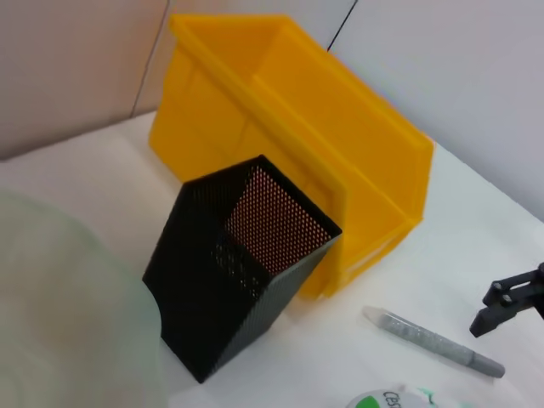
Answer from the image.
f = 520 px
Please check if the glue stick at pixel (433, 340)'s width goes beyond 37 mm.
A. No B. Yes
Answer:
A.
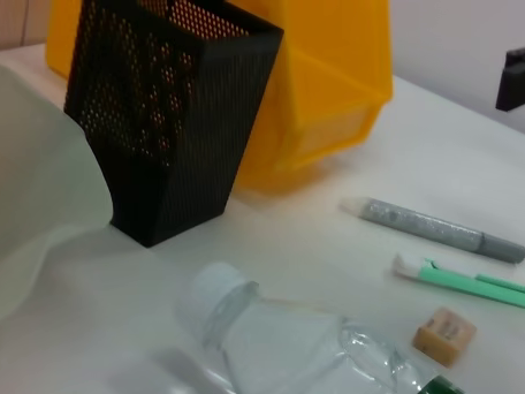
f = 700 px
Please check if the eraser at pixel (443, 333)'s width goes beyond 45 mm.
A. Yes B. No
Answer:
B.
